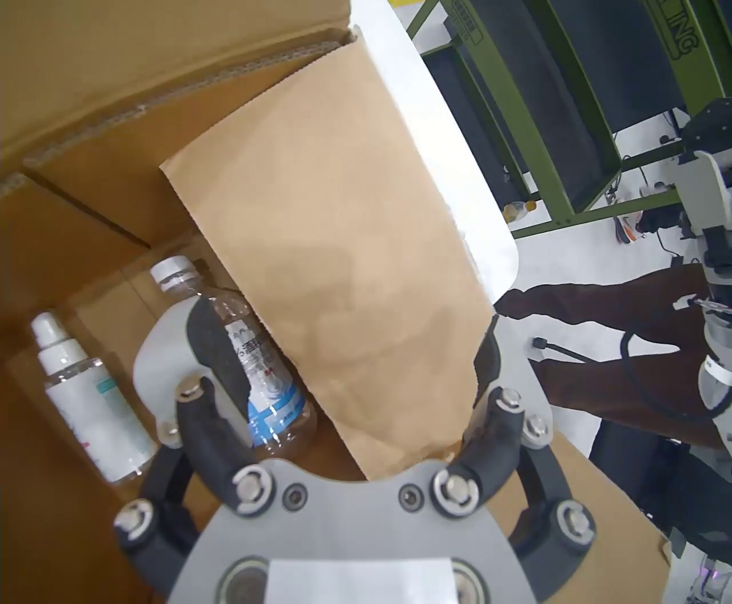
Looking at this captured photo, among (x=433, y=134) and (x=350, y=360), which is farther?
(x=433, y=134)

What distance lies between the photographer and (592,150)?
0.79 m

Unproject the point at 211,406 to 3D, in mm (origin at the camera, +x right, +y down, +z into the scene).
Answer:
(-41, 29, 76)

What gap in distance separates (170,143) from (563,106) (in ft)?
3.42

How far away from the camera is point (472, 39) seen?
583 mm

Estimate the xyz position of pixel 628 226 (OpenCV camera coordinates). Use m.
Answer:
(1.631, -0.463, 1.528)

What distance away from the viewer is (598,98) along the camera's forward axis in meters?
0.74

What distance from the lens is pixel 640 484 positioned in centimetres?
79.2

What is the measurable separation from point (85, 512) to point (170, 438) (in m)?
0.20

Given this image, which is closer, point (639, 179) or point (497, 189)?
point (497, 189)

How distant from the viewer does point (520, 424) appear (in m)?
0.07

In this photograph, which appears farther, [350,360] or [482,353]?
[350,360]

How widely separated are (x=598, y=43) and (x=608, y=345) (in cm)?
142.5

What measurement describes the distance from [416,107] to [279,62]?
267 mm

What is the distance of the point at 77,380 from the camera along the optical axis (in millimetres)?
181

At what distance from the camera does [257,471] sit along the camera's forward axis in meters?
0.06

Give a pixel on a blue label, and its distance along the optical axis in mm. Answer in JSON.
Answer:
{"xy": [273, 400], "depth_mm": 208}

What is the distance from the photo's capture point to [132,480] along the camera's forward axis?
0.20 metres

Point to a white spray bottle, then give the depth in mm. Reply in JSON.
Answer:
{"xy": [86, 412], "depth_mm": 182}
